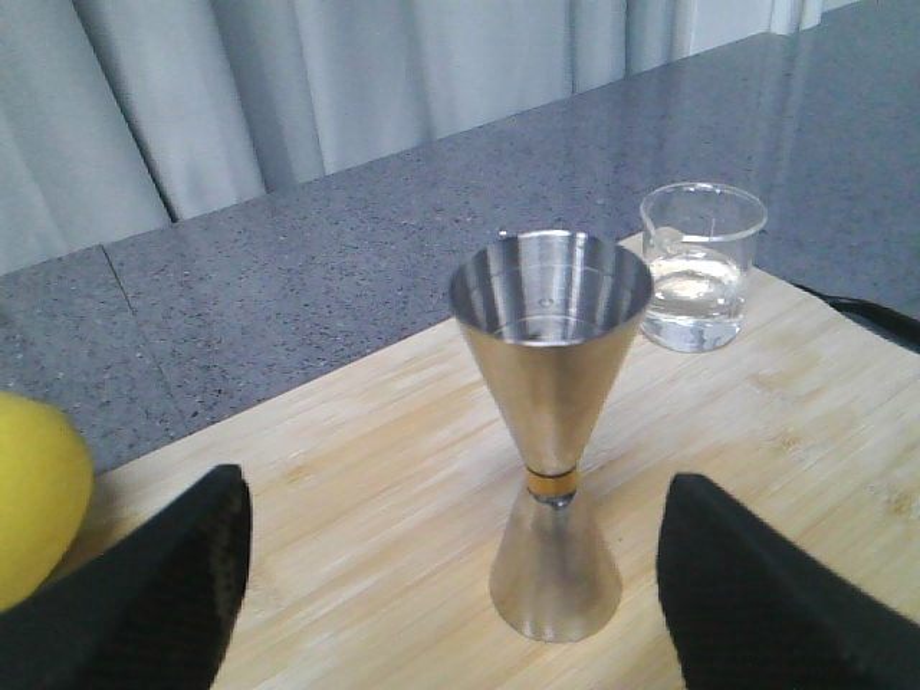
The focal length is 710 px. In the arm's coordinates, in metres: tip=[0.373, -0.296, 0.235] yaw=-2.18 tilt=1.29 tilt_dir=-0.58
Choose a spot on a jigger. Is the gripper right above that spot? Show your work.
Jigger: pixel (548, 302)
Where the gripper would land: below the picture
Error right in the picture ≈ 0.022 m
Error up in the picture ≈ 0.071 m
Picture right, in the arm's axes = (cos(yaw), sin(yaw)) = (cos(-2.18), sin(-2.18)) = (-0.572, -0.820)
Picture up, in the arm's axes = (-sin(yaw), cos(yaw)) = (0.820, -0.572)
Move = error right · picture right + error up · picture up = 0.022 · (-0.572, -0.820) + 0.071 · (0.820, -0.572) = (0.046, -0.059) m
New position = tip + move = (0.373, -0.296) + (0.046, -0.059) = (0.419, -0.355) m
Length of the move = √(0.046² + (-0.059)²) = 0.075 m
Lined up (within 0.02 m)? 0.075 ≥ 0.02, so no
